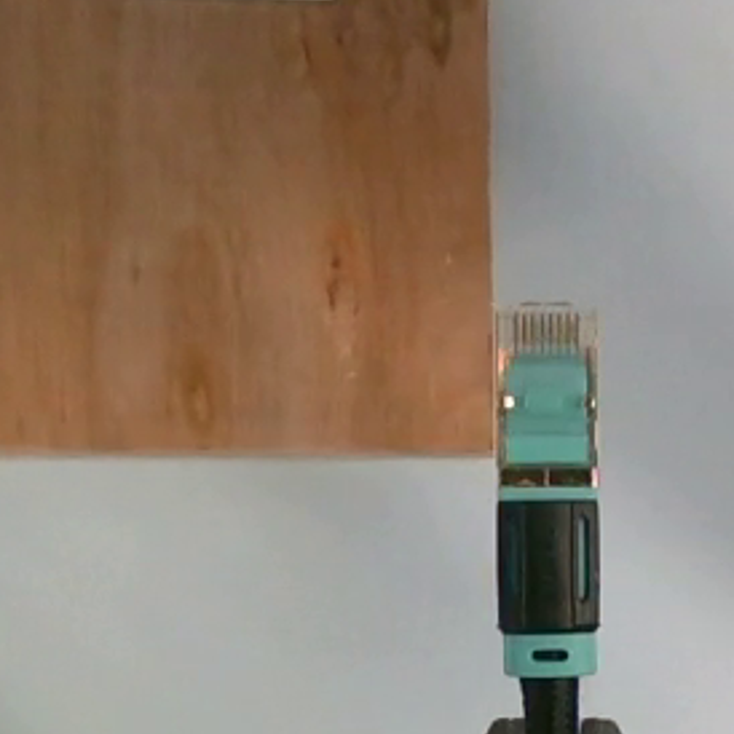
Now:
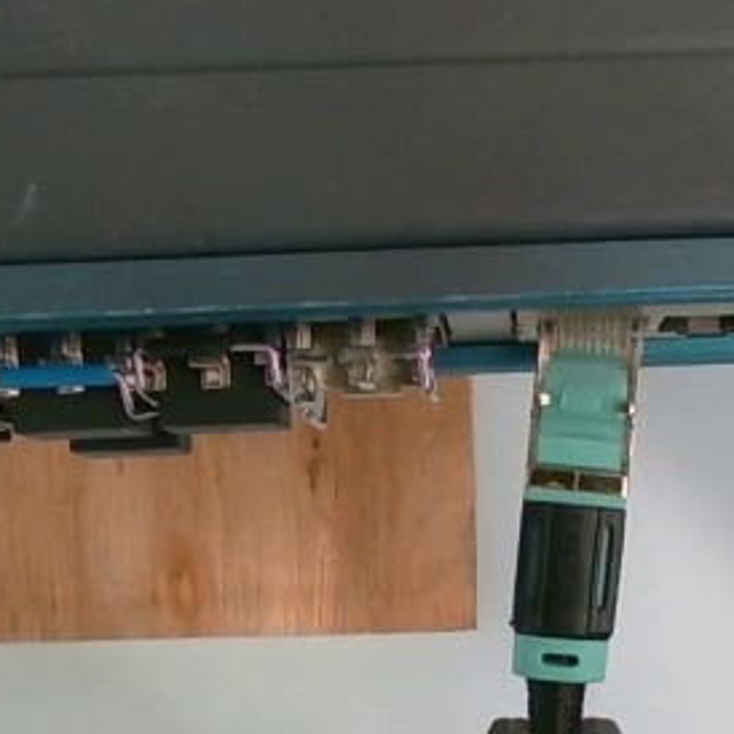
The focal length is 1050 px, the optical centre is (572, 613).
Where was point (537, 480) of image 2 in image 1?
moved
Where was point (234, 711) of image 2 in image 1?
[246, 531]
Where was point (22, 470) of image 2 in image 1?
[34, 269]
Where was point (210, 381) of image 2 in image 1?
moved
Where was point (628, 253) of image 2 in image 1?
out of view
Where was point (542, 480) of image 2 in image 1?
moved
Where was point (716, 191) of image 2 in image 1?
out of view
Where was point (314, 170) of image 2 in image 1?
out of view
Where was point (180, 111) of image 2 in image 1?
out of view
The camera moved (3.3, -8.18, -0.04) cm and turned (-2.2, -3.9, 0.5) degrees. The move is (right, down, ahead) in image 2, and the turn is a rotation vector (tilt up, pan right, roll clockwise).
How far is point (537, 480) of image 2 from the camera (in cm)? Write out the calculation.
In image 1: it moved, so can't triangulate
Depth ≈ 11.7 cm
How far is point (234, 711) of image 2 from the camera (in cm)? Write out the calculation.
In image 1: (246, 531)
Lens distortion: small
Without the rotation = (246, 531) rotated by (2.2, 3.9, -0.5) degrees = (321, 495)
Shift in y = 495 − 711 = -216 px
Pixels from centre = 495 − 613 = -118 px
Depth = (focal length × move down − pixels from centre × move ahead) / shift = (1050 × (-8.18) − (-118) × (-0.04)) / (-216) = (-8589 − 4.72) / (-216) = -8593.72 / (-216) = 39.8 cm
